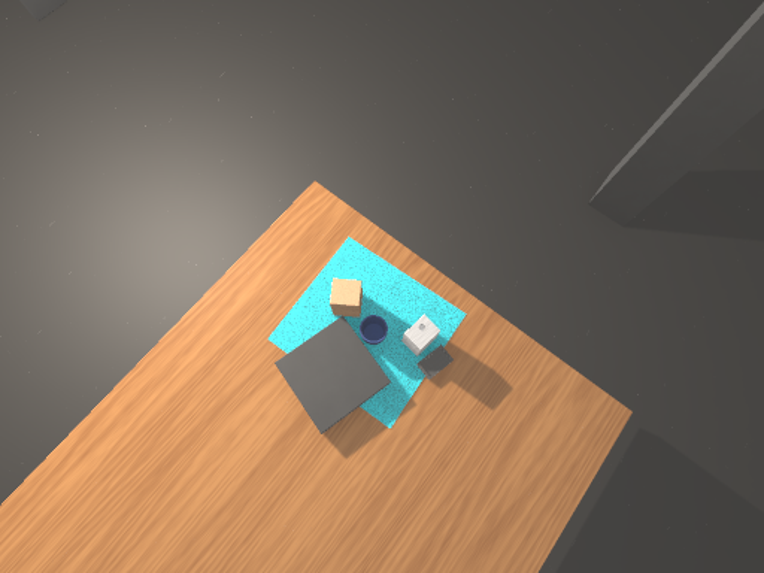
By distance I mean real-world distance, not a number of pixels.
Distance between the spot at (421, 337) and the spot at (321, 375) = 0.232 m
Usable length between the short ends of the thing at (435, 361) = 0.063 m
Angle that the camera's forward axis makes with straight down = 18 degrees
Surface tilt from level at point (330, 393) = 0 degrees
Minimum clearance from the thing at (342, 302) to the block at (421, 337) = 0.111 m
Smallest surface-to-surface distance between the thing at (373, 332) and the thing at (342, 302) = 0.019 m
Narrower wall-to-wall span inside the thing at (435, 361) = 0.036 m
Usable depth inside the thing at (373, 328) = 0.049 m
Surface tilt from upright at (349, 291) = 90 degrees
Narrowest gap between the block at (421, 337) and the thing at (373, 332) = 0.036 m
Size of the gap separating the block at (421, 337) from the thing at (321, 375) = 0.078 m
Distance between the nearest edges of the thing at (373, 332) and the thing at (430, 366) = 0.091 m
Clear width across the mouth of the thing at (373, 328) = 0.055 m
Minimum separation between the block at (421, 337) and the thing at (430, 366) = 0.013 m
